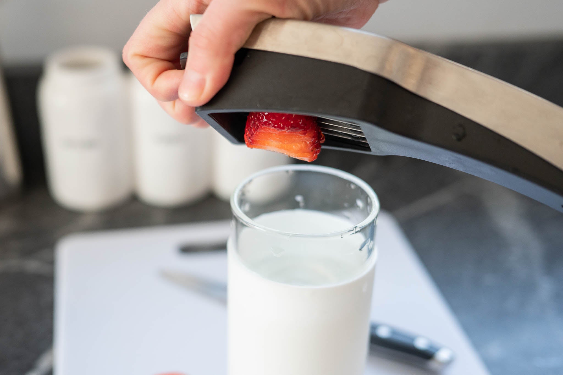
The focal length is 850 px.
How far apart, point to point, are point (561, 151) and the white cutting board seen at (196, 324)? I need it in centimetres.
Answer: Looks like 28.6 cm.
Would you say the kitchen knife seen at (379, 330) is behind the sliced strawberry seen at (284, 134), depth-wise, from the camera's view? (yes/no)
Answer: Yes
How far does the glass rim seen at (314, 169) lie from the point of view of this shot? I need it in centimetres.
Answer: It's 46.5 cm away.
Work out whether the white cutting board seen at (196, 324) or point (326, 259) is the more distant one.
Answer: The white cutting board seen at (196, 324) sits farther back.
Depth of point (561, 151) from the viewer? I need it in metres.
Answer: Looks like 0.353 m.
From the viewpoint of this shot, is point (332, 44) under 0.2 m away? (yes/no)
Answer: No
